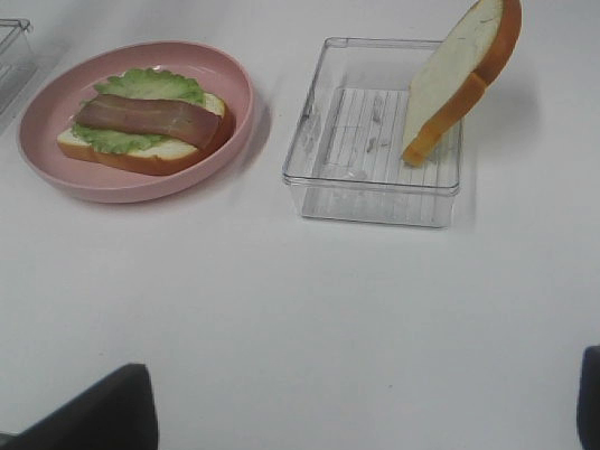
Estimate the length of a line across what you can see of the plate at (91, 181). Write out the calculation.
Real size ≈ 19.7 cm
Edge pixels: (21, 152), (253, 94)
Size in the image = √((253 − 21)² + (152 − 94)²) = 239 px
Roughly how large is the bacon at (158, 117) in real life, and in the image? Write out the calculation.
Real size ≈ 11.8 cm
Edge pixels: (87, 104), (215, 129)
Size in the image = √((215 − 87)² + (129 − 104)²) = 130 px
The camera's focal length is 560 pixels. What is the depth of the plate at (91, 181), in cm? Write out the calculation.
Distance = focal length × real size ÷ size in the image = 560 × 19.7 ÷ 239 = 46.2 cm
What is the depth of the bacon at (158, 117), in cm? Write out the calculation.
Distance = focal length × real size ÷ size in the image = 560 × 11.8 ÷ 130 = 50.8 cm
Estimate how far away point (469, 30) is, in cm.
44.3
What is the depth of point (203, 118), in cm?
48.1
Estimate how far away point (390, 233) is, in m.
0.435
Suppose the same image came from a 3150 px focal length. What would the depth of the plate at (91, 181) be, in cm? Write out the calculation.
Distance = focal length × real size ÷ size in the image = 3150 × 19.7 ÷ 239 = 259.6 cm
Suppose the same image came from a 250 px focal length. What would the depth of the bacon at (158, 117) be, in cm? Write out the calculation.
Distance = focal length × real size ÷ size in the image = 250 × 11.8 ÷ 130 = 22.7 cm
